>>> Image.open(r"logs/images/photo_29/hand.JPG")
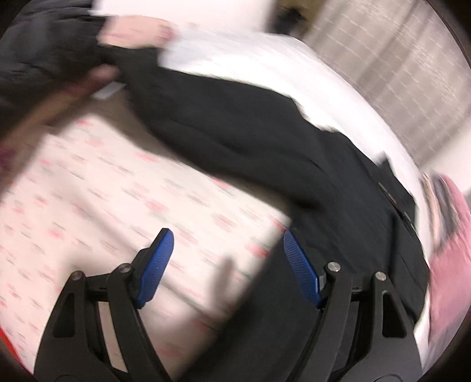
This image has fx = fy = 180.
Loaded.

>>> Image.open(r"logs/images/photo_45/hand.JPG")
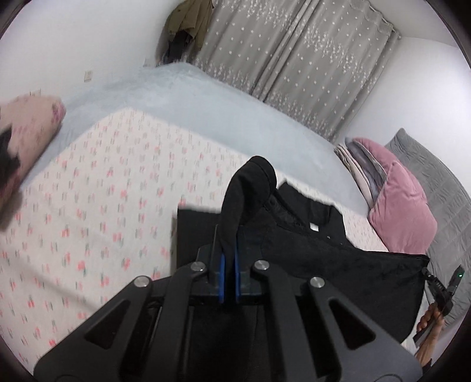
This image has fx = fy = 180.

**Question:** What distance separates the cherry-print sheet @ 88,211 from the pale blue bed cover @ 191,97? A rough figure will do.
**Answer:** 68 cm

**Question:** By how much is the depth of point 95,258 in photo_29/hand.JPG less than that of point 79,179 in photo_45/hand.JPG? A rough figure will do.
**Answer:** 13 cm

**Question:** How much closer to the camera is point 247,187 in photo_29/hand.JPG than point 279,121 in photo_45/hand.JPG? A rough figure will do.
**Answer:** 85 cm

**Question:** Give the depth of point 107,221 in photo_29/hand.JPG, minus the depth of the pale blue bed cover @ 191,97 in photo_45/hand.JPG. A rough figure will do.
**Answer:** -60 cm

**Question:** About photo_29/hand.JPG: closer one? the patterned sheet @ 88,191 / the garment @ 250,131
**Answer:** The patterned sheet

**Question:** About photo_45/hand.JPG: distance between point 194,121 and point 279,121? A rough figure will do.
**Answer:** 67 cm

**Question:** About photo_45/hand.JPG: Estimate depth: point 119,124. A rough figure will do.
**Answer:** 40 cm

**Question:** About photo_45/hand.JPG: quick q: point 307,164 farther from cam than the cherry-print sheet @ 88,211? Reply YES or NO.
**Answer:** YES

